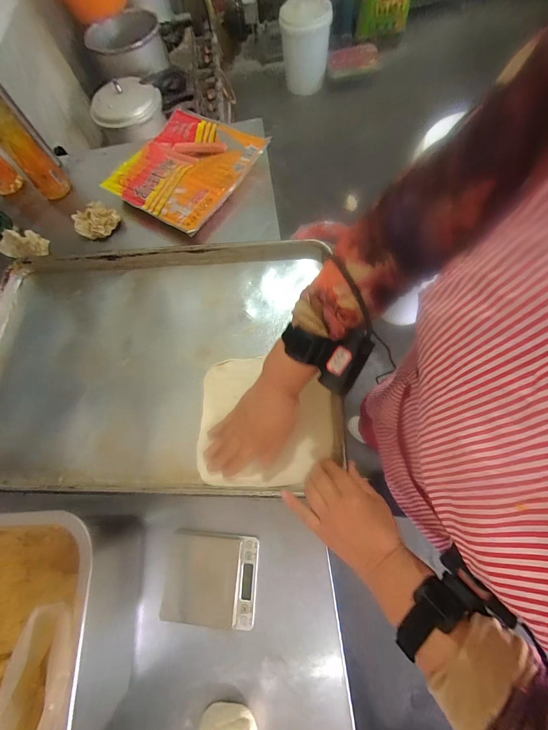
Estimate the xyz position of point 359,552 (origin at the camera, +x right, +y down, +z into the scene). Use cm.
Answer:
(9.1, 20.1, 31.3)

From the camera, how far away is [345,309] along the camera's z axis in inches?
12.08

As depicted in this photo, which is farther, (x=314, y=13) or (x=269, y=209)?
(x=314, y=13)

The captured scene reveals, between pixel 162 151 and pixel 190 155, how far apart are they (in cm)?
6.4

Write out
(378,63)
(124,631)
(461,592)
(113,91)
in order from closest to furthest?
(461,592) < (124,631) < (113,91) < (378,63)

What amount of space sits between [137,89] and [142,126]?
116mm

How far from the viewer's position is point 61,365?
490 millimetres

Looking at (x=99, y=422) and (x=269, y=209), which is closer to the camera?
(x=99, y=422)

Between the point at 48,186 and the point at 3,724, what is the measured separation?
0.87m

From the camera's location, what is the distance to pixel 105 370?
0.49 meters

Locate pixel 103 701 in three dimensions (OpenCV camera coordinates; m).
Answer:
(-0.192, 0.378, 0.329)

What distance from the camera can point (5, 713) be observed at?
0.21 meters

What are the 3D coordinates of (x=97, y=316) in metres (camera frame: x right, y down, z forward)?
(-0.313, -0.086, 0.518)

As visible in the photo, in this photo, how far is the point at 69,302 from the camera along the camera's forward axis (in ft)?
1.74

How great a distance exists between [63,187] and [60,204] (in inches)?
1.56

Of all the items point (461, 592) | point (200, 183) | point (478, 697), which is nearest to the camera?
point (478, 697)

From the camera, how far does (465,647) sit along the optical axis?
23.7 cm

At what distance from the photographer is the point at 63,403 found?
0.47 metres

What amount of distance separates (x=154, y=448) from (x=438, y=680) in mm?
393

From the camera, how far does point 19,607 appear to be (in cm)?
35.2

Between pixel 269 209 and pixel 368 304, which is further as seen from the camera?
pixel 269 209

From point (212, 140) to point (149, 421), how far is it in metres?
0.66

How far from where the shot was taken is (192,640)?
391 millimetres
